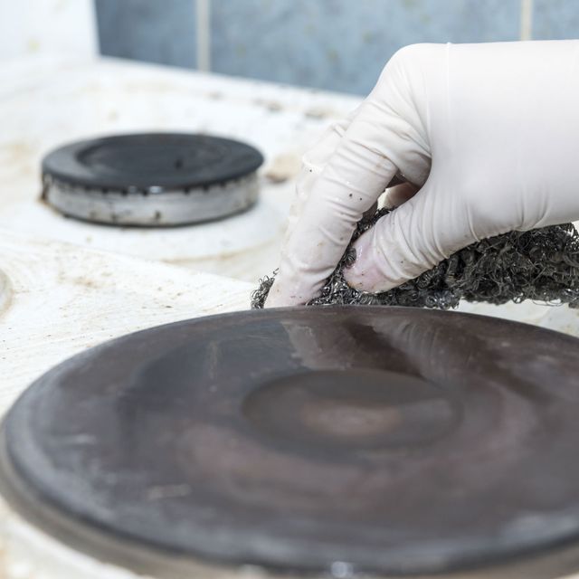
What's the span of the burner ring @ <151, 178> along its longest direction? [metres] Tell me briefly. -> Around 0.143 m long.
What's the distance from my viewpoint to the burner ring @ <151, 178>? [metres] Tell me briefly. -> Depth: 0.929 m.
